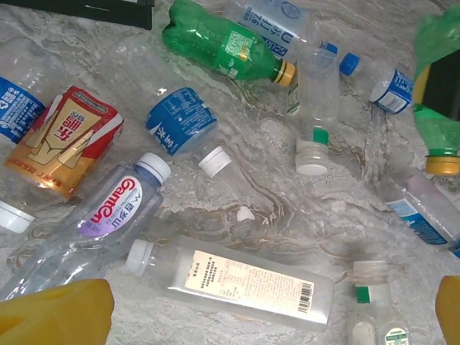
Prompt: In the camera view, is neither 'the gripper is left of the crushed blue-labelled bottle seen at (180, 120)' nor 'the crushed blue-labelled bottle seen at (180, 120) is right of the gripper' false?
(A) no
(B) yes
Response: (A)

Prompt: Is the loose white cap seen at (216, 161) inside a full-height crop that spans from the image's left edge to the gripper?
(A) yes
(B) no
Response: (A)

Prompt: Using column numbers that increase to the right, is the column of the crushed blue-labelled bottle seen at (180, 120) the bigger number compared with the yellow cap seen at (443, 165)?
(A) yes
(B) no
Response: (B)

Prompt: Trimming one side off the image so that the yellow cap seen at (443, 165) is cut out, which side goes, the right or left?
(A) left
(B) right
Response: (B)

